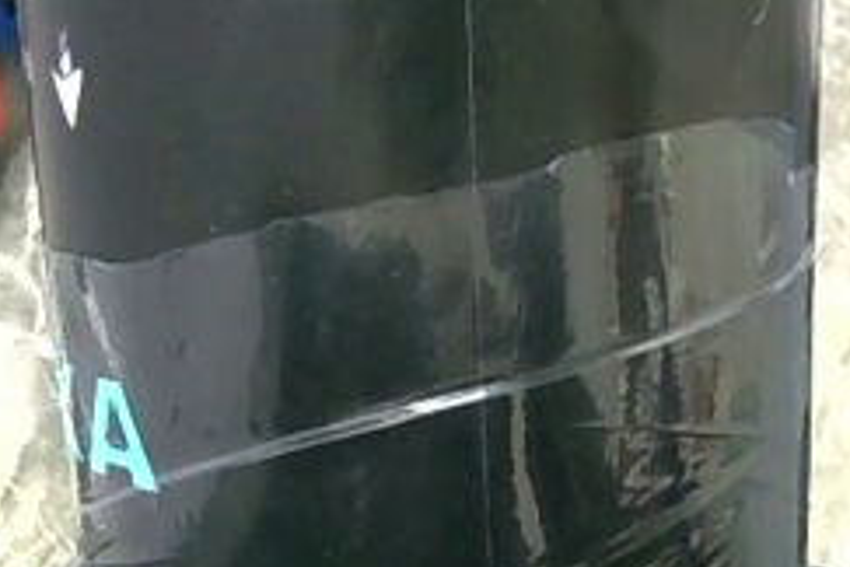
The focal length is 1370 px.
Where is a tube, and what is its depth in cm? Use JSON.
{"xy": [445, 278], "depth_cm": 9.0}
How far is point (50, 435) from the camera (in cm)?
53.6
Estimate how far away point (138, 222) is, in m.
0.09
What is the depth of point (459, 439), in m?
0.09
